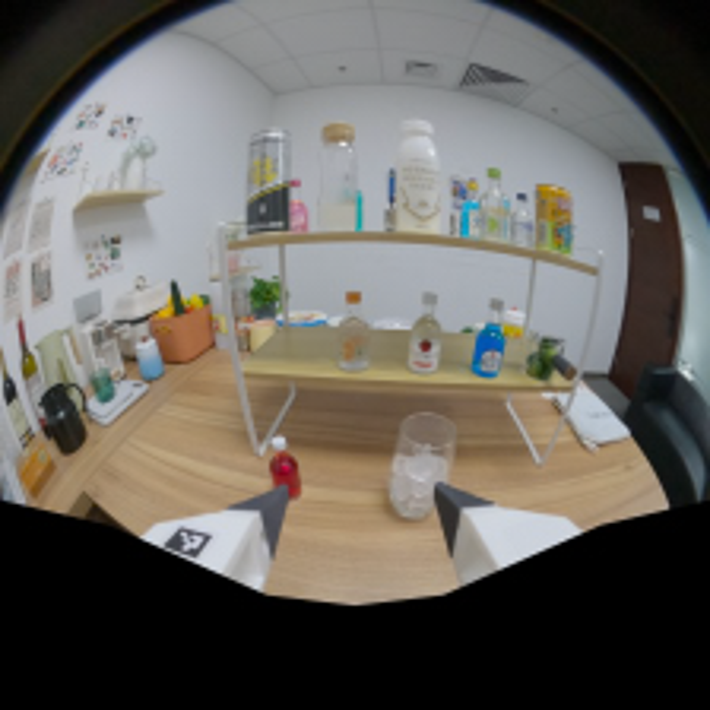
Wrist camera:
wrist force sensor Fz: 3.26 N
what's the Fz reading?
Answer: 3.26 N
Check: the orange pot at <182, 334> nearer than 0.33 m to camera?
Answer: No
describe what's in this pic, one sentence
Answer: A fisheye view of a wooden table with a two-tier rack of bottles and cans, with a small red bottle and a glass of ice in front of it between two gripper fingers.
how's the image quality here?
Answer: It's evenly lit but soft and low-res, with fisheye distortion and black borders.
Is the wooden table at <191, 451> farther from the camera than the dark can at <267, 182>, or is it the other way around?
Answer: The farther one is the wooden table.
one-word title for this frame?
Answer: Drinks
